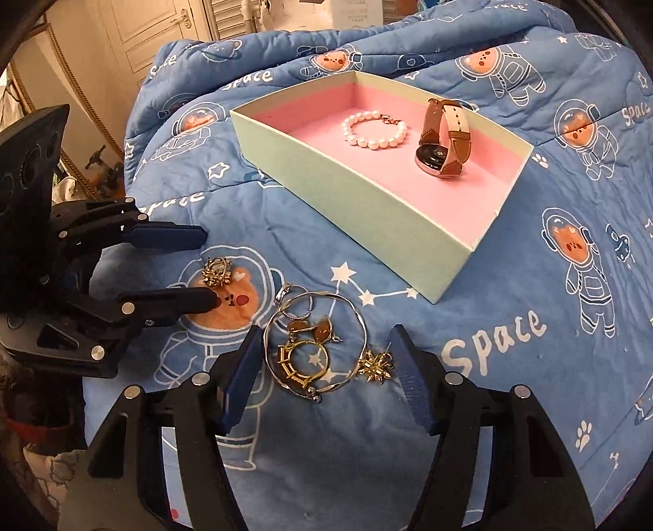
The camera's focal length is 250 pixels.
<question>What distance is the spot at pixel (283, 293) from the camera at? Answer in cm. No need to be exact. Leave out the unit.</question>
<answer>13</answer>
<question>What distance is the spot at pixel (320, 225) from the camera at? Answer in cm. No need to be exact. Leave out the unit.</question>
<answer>16</answer>
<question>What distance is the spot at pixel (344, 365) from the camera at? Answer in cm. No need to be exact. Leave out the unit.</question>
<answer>11</answer>
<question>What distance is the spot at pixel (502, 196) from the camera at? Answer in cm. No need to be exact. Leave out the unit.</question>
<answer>16</answer>
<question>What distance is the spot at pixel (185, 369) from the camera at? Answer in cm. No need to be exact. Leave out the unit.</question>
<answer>11</answer>
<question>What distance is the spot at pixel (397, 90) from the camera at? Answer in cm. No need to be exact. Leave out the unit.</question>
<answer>20</answer>
